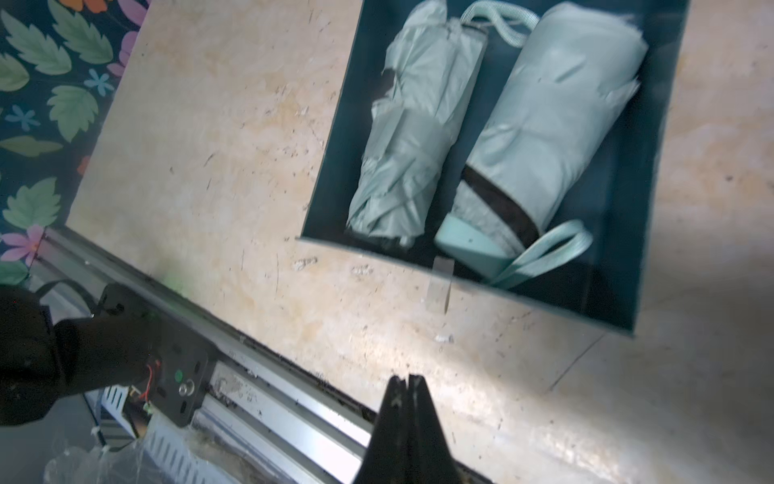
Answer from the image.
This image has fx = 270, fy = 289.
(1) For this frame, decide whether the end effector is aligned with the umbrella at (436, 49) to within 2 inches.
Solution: Nope
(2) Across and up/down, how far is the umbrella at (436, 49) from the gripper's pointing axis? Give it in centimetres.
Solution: right by 2.3; up by 10.9
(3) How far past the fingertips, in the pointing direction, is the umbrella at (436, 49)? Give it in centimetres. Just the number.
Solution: 13.3
